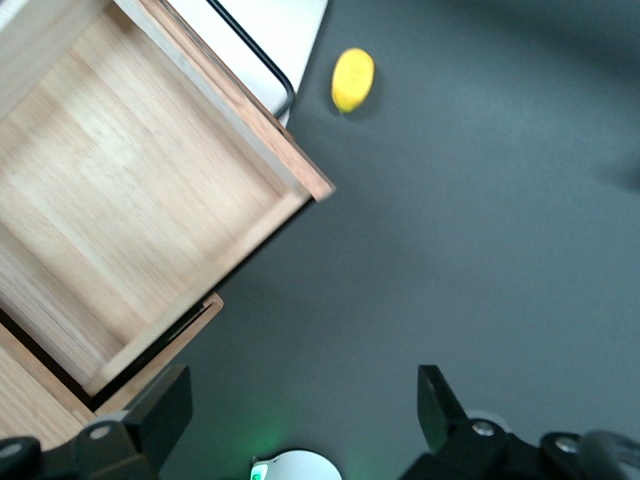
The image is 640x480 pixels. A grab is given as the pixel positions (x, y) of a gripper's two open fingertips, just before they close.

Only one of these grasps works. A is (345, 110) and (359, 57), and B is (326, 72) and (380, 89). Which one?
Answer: B

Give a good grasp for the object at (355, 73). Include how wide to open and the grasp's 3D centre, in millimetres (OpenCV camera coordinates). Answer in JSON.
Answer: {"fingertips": [[327, 77], [377, 90]], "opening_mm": 74, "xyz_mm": [39, -222, 547]}

